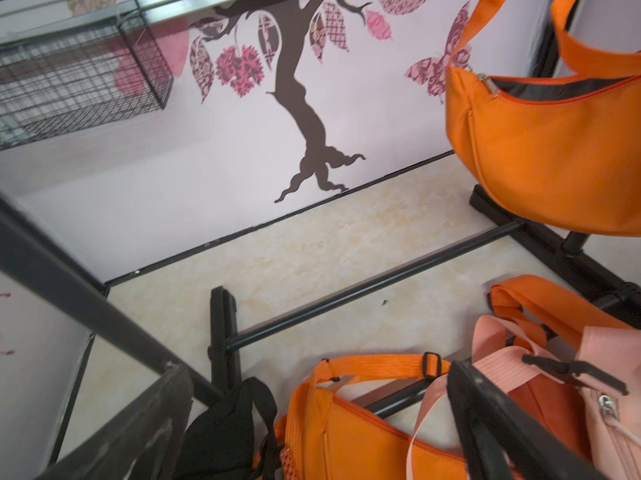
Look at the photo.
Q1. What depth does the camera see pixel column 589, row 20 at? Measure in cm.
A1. 59

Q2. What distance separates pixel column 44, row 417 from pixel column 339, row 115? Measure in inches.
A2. 30

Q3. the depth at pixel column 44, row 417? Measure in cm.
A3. 44

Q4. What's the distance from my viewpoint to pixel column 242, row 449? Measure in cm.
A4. 31

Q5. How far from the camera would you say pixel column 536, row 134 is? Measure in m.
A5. 0.29

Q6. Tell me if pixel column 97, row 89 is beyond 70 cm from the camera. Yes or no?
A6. No.

